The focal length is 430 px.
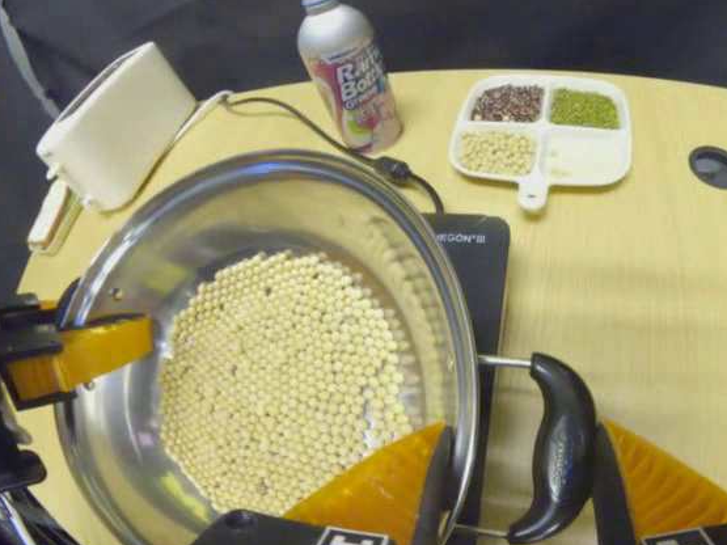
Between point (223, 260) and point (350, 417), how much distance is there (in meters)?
0.15

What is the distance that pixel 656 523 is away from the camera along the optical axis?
0.210 feet

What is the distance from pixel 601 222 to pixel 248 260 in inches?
10.08

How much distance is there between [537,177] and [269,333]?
234 millimetres

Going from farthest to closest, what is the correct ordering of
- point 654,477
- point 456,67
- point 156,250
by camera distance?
point 456,67 > point 156,250 > point 654,477

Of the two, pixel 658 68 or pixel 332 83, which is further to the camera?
pixel 658 68

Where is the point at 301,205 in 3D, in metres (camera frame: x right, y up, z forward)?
(-0.037, 0.043, 0.244)

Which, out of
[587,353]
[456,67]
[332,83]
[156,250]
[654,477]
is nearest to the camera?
[654,477]

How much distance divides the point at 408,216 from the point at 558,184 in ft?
0.58

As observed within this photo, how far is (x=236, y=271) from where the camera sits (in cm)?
28.0

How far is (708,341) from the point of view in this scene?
0.671ft

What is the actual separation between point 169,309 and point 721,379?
1.241 feet

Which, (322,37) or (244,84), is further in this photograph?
(244,84)

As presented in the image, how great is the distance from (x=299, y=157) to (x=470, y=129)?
205 mm

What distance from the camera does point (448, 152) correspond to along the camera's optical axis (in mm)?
373

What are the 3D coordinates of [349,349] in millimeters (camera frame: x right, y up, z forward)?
(-9, -47, 231)

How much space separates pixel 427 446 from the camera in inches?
5.26

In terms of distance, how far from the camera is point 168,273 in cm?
27.9

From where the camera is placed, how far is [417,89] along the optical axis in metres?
0.45

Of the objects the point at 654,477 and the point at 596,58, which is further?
the point at 596,58

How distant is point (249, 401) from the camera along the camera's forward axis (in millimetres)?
242

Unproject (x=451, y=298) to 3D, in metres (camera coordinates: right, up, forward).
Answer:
(0.033, -0.011, 0.157)

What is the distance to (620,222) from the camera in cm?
27.2
